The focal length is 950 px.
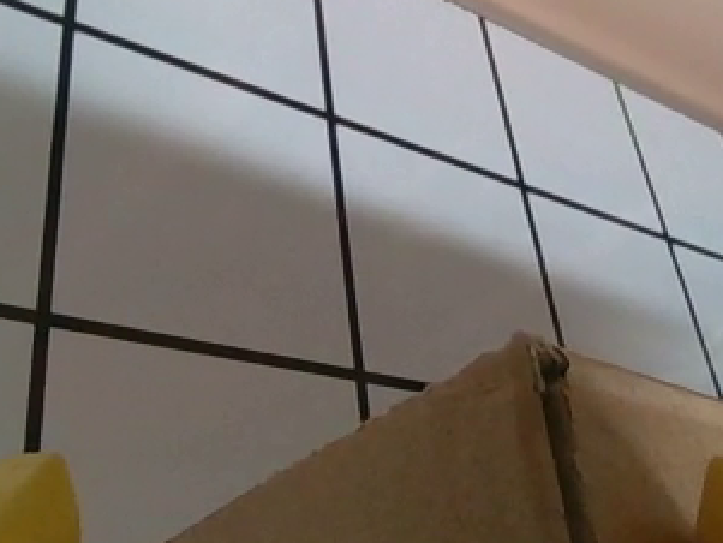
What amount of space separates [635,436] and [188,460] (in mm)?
171

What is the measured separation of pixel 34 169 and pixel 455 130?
18.6 centimetres

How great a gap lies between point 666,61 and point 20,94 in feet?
1.322

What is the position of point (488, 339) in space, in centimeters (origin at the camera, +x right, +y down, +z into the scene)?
(4.5, 2.4, 34.3)

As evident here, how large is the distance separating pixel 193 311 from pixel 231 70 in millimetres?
96

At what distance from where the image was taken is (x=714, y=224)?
49.6 cm

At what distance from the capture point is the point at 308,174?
1.065 feet

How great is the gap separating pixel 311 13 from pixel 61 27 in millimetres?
111

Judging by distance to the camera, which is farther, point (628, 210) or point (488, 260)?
point (628, 210)

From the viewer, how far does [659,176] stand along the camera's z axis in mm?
482

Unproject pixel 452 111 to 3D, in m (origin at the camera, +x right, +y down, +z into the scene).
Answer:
(0.038, -0.068, 0.395)

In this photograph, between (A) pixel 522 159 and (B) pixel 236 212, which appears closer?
(B) pixel 236 212

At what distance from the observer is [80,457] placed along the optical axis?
23.3 cm

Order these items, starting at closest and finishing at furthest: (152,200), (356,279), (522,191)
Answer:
(152,200) < (356,279) < (522,191)

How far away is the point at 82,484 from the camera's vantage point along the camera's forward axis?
0.231 metres

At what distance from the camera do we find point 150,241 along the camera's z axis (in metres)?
0.272

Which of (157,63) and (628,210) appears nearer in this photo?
(157,63)

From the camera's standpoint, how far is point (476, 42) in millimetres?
434

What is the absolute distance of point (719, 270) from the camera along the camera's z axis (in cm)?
47.6

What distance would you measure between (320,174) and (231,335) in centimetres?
7.7

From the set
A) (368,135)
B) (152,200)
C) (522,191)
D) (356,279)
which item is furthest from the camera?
(522,191)

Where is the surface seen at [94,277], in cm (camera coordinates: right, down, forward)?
(-7.1, 0.1, 25.6)

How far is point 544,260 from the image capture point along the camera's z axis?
1.268ft
